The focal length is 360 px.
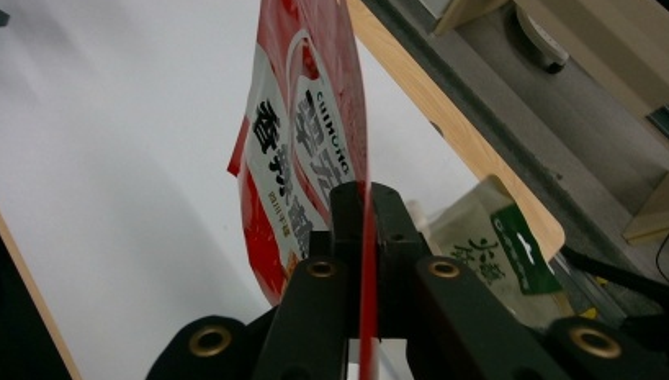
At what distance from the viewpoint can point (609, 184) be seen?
1493mm

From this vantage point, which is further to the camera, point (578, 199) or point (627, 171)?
point (627, 171)

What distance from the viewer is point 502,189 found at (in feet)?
0.942

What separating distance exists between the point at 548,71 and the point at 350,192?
6.544 feet

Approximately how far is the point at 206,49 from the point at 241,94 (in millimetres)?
83

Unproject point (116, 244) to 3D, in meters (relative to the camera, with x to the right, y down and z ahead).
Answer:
(-0.211, 0.053, 0.340)

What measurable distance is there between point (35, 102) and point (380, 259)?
463 mm

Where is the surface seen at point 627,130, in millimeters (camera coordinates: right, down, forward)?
(1386, -283, 1686)

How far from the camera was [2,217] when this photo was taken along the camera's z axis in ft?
1.065

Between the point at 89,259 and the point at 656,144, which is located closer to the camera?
the point at 89,259

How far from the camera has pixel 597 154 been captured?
61.19 inches

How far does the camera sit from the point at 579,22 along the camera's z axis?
119.1 centimetres

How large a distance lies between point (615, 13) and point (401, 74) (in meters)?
1.005

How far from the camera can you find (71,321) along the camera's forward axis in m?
0.305

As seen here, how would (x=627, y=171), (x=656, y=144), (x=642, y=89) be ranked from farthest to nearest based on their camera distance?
(x=656, y=144) → (x=627, y=171) → (x=642, y=89)

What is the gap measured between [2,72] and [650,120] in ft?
5.296

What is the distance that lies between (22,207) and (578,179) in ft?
5.631

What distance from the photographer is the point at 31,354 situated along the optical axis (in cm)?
32.9

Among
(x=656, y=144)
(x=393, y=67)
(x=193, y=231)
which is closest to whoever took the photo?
(x=193, y=231)

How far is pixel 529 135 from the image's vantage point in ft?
4.890

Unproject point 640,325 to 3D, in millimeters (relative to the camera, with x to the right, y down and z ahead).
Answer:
(980, 432, 1147)

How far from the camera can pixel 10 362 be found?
1.069 ft

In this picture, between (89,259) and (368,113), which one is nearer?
(89,259)
